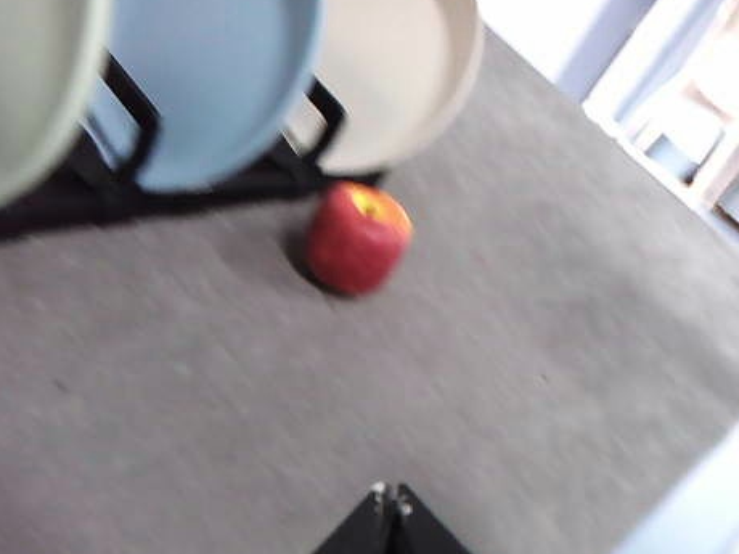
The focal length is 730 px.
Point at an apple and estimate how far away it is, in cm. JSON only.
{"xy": [357, 238], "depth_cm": 47.3}
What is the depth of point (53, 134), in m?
0.336
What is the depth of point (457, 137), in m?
0.768
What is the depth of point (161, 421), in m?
0.384
